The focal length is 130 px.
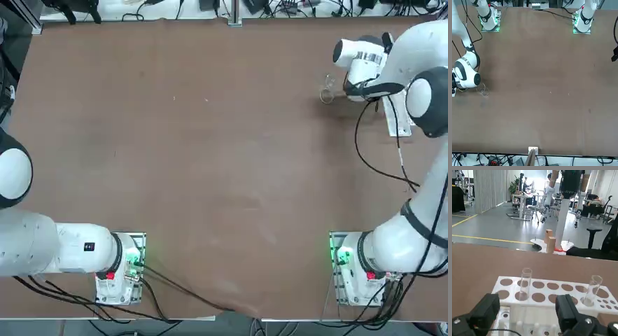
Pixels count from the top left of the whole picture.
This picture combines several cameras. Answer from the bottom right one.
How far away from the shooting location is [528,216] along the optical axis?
501.2 cm

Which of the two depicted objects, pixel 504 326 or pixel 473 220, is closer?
pixel 504 326

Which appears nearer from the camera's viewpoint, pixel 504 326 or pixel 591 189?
pixel 504 326

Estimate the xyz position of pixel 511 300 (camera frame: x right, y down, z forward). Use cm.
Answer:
(-3.7, 7.5, 21.1)

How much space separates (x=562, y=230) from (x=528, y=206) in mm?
2714

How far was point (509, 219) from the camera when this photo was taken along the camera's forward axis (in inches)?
166.31

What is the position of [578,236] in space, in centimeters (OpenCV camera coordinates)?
(113.3, -43.2, 350.1)

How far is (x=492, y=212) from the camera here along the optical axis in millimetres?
4863

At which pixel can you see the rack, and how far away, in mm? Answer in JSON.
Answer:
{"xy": [545, 291], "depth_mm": 237}

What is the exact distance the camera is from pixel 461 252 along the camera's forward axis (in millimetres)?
521

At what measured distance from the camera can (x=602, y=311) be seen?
0.211m

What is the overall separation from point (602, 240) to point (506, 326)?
374.1cm

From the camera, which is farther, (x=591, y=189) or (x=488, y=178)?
(x=591, y=189)

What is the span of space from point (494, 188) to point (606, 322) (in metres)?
6.308

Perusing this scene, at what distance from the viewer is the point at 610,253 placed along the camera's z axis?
58.46 inches

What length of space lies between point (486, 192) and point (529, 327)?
5389 millimetres

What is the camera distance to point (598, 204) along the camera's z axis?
586.4 cm

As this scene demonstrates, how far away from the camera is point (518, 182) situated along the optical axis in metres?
5.083
